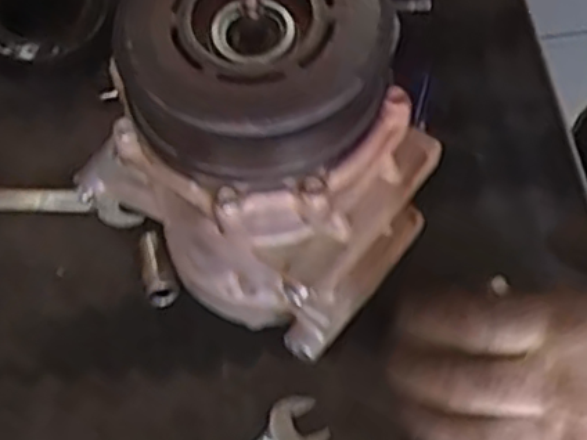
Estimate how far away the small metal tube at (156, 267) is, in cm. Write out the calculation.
Opposite edges: (143, 232), (170, 306)
Actual span ≈ 4.8 cm
Span in the image = √((170 - 143)² + (306 - 232)²) = 79 px
Focal length ≈ 850 px
Depth = focal length · actual span / span in the image = 850 · 4.8 / 79 = 51.6 cm
